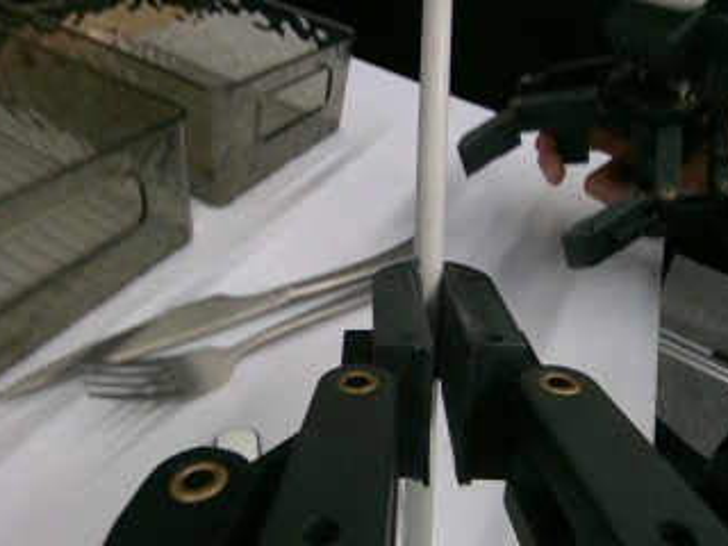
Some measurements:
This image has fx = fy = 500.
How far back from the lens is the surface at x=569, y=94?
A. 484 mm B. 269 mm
B. 269 mm
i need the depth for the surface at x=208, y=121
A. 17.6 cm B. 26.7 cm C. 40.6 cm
B. 26.7 cm
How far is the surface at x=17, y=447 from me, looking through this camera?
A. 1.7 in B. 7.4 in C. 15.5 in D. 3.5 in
B. 7.4 in
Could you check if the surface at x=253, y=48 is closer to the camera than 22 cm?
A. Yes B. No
B. No
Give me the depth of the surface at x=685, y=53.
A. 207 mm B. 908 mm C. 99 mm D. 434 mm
A. 207 mm
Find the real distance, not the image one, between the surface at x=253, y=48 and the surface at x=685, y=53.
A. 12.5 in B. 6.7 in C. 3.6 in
A. 12.5 in
